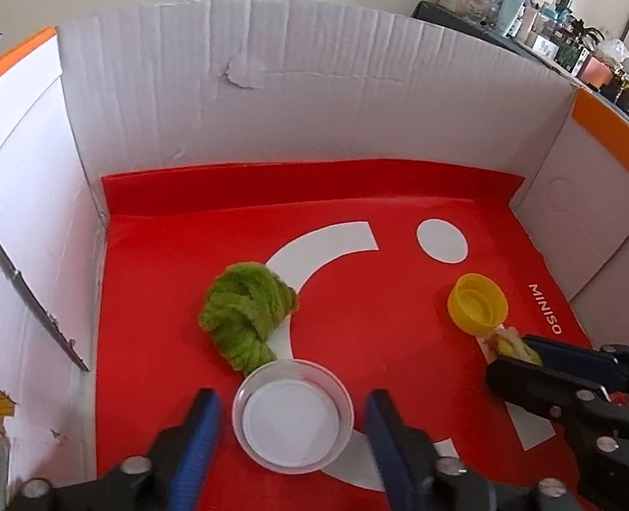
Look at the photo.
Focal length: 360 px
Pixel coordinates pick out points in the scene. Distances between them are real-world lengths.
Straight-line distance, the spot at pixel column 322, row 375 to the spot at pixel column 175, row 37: 15 cm.
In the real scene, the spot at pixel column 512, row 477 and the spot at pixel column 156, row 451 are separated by 14 cm, point to point.
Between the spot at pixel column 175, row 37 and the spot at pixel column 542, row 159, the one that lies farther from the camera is the spot at pixel column 542, row 159.
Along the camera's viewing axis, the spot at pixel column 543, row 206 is 21 cm out.
